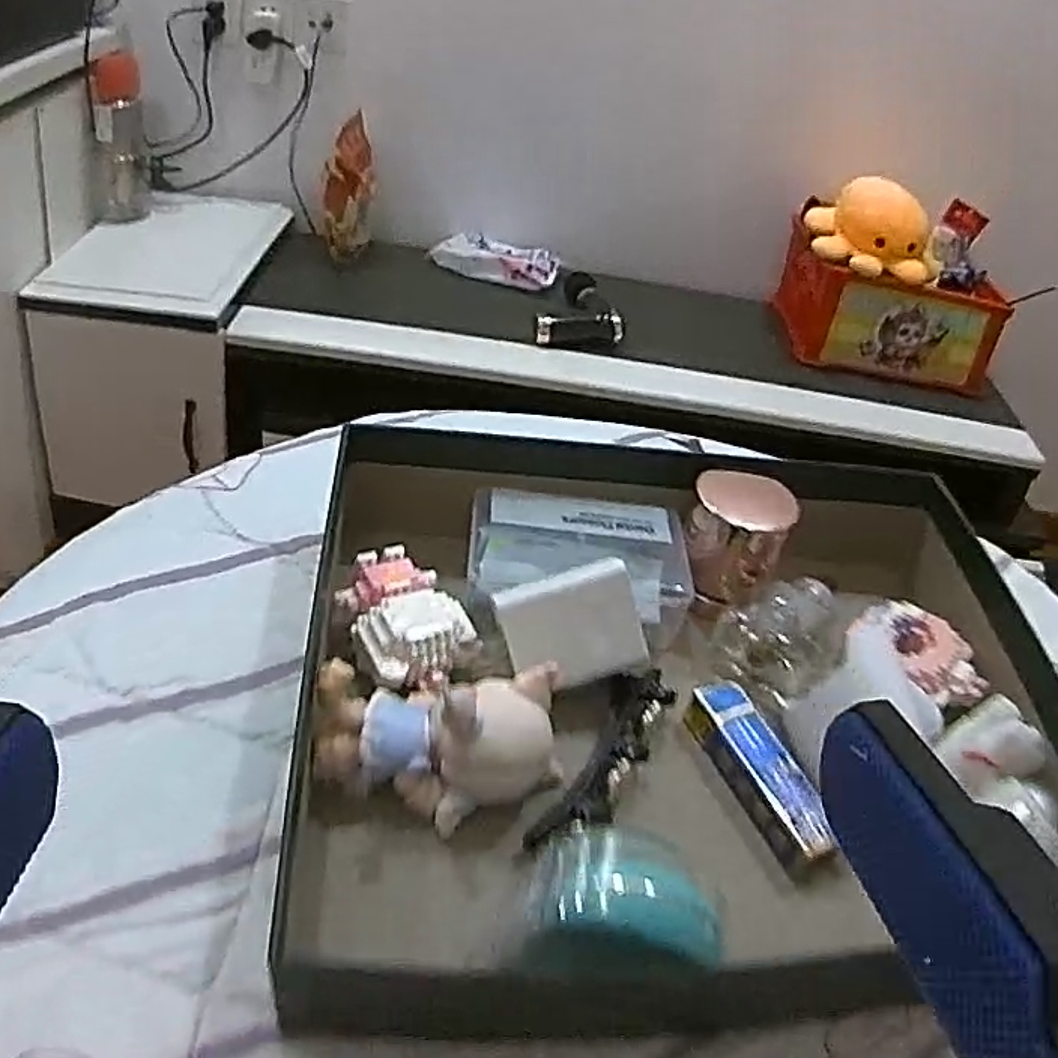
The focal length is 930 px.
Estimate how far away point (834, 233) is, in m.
1.22
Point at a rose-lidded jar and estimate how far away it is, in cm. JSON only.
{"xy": [741, 528], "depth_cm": 35.6}
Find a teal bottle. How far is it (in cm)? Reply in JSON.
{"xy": [627, 905], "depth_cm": 21.6}
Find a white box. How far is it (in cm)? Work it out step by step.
Position in the image: (571, 622)
Edges: (509, 646), (637, 610)
Size in pixels = √((637 − 509)² + (646 − 610)²) = 133 px
Physical size ≈ 4.9 cm
Distance = focal length × physical size / size in pixels = 930 × 4.9 / 133 = 34.3 cm
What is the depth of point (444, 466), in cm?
39.0
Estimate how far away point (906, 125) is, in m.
1.26
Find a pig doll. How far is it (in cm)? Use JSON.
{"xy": [454, 732], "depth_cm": 28.0}
